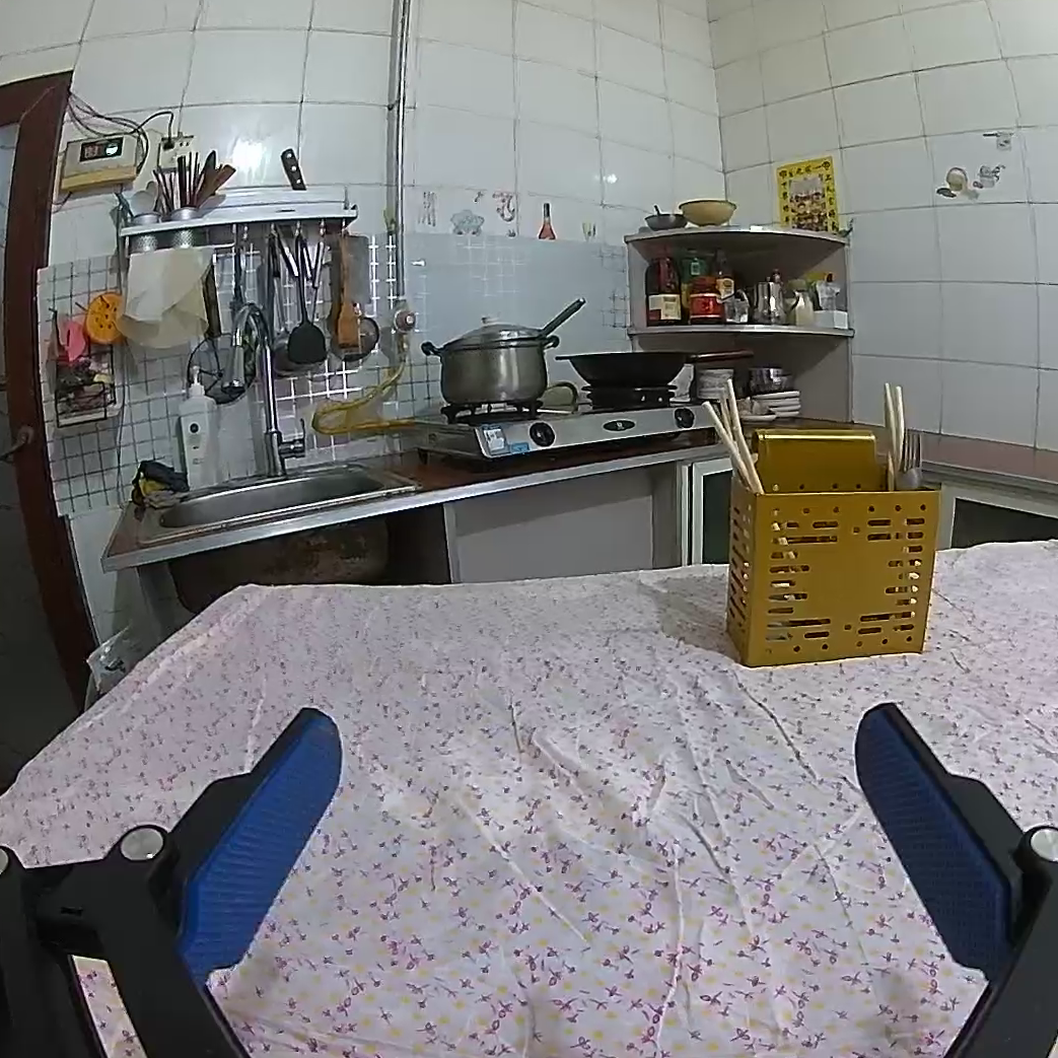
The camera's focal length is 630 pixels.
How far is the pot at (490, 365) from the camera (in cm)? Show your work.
True span ≈ 18.0 cm
Edges: (502, 324), (519, 403)
Apparent span = √((519 − 502)² + (403 − 324)²) = 81 px
Depth = focal length × true span ÷ apparent span = 630 × 18.0 ÷ 81 = 140.0 cm
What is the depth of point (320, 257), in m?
1.313
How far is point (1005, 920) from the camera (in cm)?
5.1
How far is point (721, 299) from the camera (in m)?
1.873
